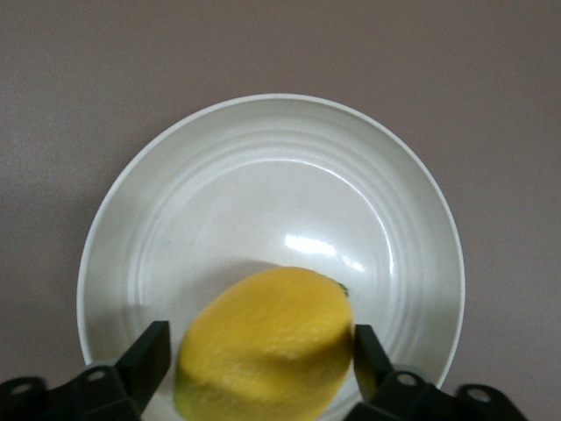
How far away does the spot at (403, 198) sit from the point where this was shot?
7.6 in.

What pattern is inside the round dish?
It has faint concentric rings.

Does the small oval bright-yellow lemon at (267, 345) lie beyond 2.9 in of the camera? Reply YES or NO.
YES.

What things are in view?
A lemon, a white plate and two black gripper jaws are in view over a plain brownish-grey surface.

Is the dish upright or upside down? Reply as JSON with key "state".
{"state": "upright"}

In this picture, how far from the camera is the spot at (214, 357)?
5.0 in.

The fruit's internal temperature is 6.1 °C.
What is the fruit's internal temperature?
6.1 °C

